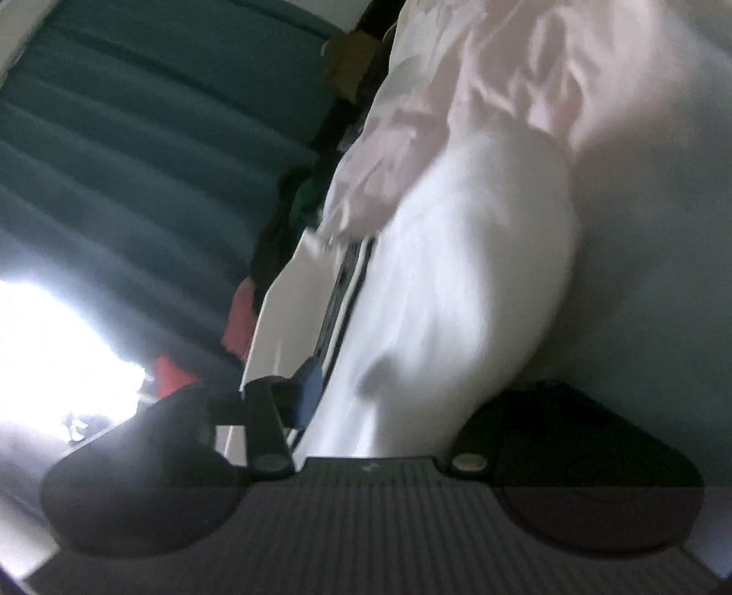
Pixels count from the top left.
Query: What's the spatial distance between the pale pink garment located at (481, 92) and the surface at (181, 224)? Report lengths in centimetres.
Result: 129.0 centimetres
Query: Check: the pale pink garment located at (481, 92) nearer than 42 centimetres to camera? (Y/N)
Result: Y
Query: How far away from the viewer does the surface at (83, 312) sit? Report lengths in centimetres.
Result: 101.1 centimetres
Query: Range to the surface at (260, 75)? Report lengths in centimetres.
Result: 121.0 centimetres
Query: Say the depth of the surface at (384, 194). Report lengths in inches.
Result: 9.8 inches
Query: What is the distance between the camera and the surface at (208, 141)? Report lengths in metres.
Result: 1.169 metres
